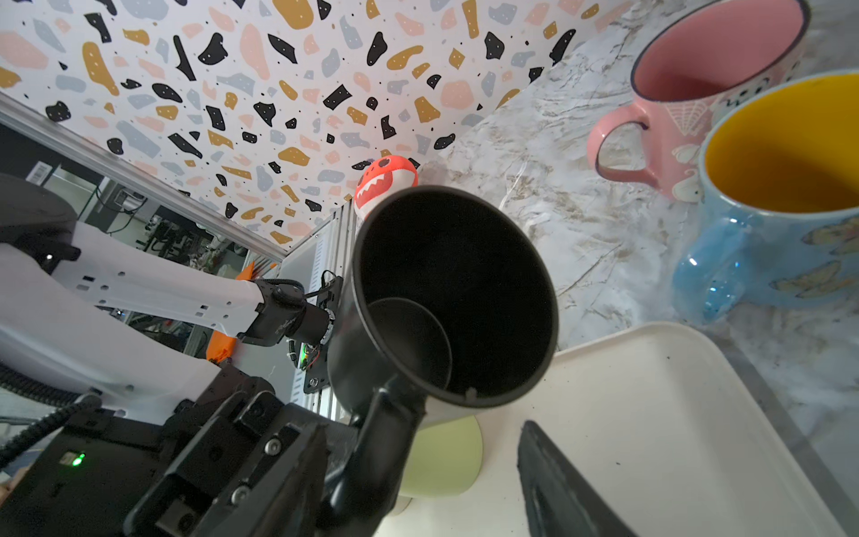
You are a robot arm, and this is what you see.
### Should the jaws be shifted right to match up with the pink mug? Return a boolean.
true

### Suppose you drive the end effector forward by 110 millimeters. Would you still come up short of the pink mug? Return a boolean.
true

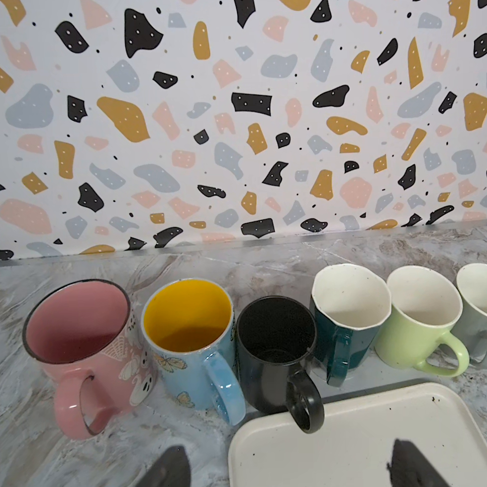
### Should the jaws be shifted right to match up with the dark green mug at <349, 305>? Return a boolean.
true

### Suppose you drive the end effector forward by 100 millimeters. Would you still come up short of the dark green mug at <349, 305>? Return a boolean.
true

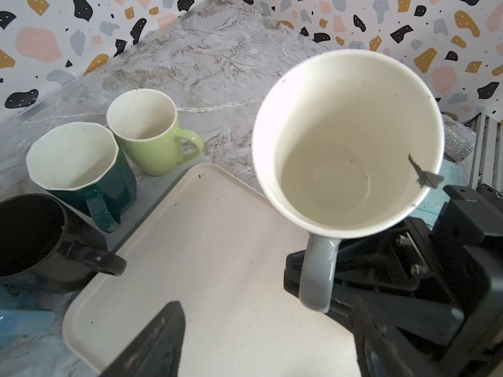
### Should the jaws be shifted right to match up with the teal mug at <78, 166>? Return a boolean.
false

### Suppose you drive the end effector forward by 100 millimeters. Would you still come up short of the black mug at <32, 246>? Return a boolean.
true

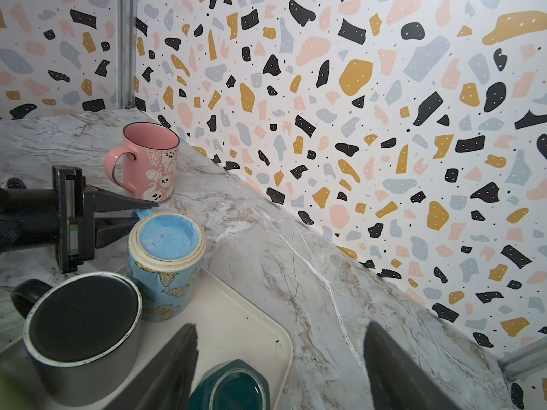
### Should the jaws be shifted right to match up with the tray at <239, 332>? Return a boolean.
false

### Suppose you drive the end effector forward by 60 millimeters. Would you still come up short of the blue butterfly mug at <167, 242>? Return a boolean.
true

